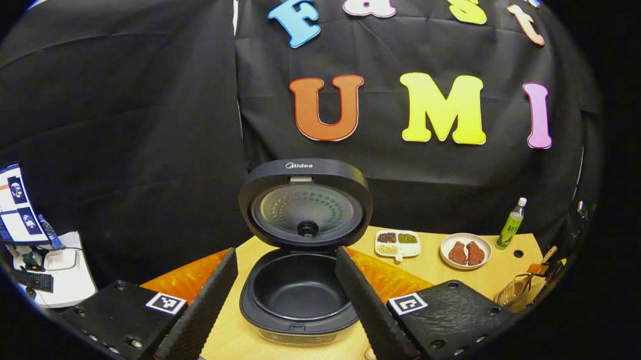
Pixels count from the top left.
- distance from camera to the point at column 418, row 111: 27.0 inches.
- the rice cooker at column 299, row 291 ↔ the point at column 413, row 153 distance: 25.3 inches.
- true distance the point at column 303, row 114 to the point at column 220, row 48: 20.9 inches.
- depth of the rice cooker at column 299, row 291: 15.7 inches.
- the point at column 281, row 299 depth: 14.7 inches.
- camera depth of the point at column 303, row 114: 32.2 inches.
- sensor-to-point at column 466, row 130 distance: 25.5 inches.
